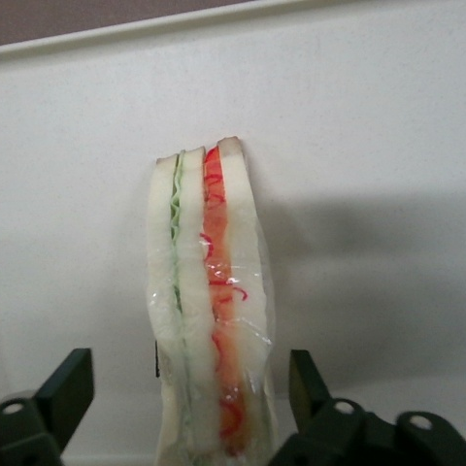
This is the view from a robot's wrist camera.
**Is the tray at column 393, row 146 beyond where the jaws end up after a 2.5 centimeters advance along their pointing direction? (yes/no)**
yes

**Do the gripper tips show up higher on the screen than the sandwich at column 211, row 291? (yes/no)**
no

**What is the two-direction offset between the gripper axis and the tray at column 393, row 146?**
98 millimeters to the right and 93 millimeters up

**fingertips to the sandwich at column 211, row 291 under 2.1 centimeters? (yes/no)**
no

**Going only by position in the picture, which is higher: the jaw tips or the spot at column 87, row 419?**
the jaw tips

